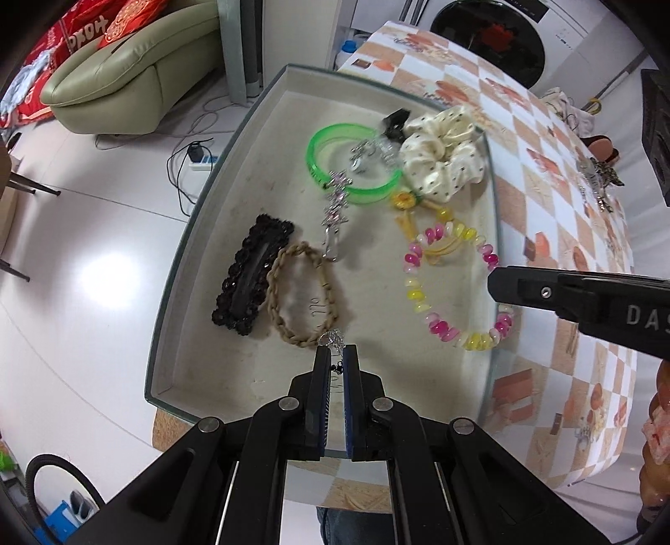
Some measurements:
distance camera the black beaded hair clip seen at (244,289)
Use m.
0.150 m.
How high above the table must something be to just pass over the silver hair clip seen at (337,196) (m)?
0.023 m.
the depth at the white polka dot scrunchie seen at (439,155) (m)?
0.193 m.
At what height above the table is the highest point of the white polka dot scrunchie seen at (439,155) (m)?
0.049 m.
